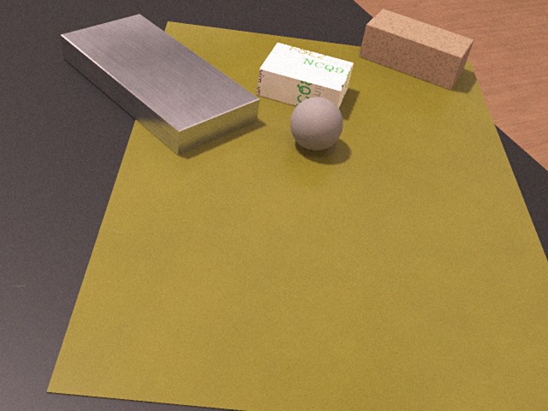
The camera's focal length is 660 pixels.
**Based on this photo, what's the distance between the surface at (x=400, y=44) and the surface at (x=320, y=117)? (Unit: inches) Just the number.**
7.1

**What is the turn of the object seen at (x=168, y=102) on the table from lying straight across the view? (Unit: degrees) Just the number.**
47

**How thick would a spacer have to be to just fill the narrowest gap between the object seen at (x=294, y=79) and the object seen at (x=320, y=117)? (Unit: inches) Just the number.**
1.1

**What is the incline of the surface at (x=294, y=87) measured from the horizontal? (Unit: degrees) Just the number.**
90

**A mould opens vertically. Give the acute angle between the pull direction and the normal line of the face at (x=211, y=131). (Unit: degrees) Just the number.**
90

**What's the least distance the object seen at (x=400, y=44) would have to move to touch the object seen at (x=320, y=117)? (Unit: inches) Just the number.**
5.7

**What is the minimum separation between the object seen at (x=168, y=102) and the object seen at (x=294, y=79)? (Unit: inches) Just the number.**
1.1

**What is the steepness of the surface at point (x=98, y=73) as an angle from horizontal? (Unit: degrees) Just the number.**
89

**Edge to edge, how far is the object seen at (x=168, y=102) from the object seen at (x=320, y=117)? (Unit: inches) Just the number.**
1.2

